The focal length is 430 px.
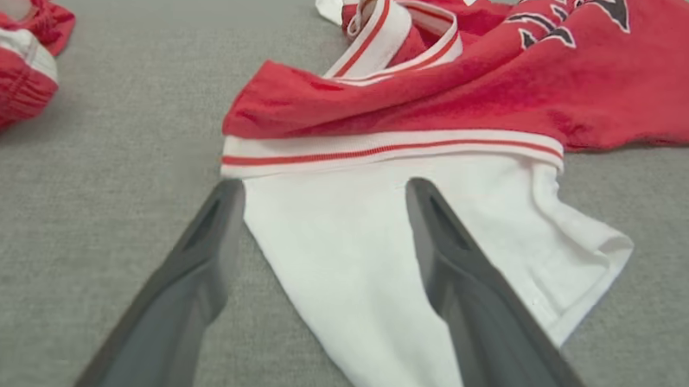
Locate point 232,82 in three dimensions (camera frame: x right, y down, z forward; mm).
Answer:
(-65, -64, 240)

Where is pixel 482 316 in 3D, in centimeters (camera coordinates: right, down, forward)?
(2.2, 2.0, 6.9)

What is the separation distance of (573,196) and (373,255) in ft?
0.332

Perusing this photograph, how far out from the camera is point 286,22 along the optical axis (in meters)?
0.315

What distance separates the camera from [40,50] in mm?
184

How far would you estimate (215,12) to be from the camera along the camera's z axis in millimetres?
325

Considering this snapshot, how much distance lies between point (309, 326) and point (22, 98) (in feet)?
0.509

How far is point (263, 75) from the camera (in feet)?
0.560

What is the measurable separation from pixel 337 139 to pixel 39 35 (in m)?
0.204

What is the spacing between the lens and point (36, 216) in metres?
0.164

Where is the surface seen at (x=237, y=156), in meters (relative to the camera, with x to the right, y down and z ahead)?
(-0.045, -0.015, 0.177)

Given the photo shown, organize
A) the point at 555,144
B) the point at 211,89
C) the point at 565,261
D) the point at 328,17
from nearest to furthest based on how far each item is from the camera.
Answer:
the point at 565,261 → the point at 555,144 → the point at 211,89 → the point at 328,17

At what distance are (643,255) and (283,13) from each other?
11.32 inches

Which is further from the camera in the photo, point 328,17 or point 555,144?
point 328,17

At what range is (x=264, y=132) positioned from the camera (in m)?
0.177

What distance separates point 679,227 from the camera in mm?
187

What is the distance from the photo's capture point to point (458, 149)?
192 millimetres

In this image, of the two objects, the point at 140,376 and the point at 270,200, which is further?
the point at 270,200

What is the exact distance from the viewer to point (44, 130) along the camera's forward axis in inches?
7.80

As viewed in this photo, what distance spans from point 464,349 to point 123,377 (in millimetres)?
52

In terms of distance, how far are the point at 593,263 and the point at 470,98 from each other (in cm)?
9.3

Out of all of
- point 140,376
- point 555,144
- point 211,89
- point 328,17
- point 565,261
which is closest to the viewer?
point 140,376
